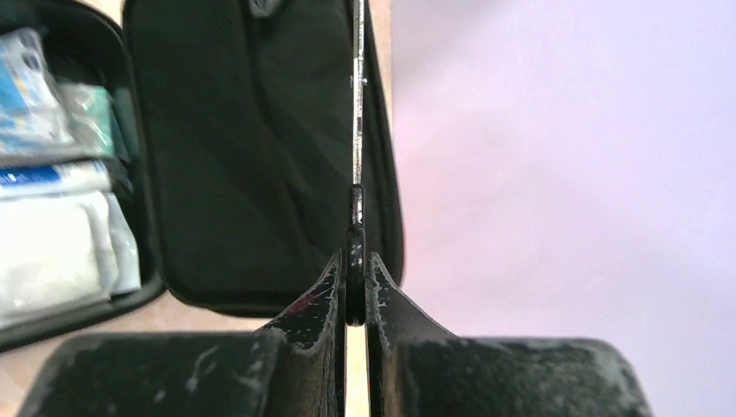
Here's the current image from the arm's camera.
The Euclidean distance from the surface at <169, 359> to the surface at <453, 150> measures 58.7 centimetres.
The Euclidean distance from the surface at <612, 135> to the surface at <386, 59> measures 40.8 centimetres.
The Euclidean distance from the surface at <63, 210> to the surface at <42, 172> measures 3.5 centimetres.
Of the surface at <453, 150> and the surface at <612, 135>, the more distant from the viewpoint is the surface at <453, 150>.
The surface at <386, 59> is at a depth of 69.2 centimetres.
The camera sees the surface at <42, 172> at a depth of 30.5 centimetres.
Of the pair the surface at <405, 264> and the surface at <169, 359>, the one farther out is the surface at <405, 264>.
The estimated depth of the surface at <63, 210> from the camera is 31.0 centimetres.
